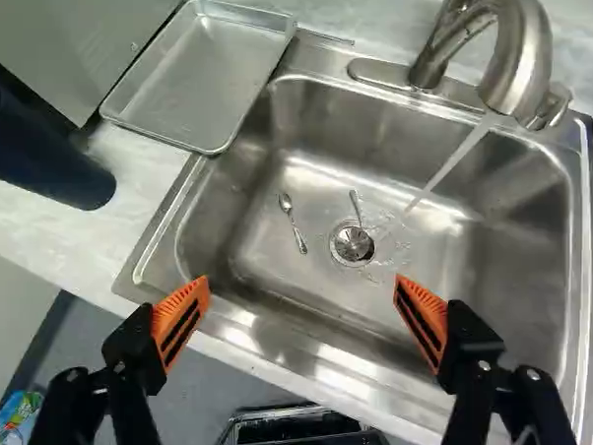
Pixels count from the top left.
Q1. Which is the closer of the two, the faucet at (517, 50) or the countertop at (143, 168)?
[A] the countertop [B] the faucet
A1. [B]

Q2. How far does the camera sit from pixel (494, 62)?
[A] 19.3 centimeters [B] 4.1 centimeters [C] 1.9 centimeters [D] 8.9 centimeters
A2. [A]

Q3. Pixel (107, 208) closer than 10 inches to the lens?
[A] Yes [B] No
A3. [B]

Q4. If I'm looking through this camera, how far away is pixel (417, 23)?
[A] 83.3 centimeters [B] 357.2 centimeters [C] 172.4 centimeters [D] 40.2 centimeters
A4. [D]

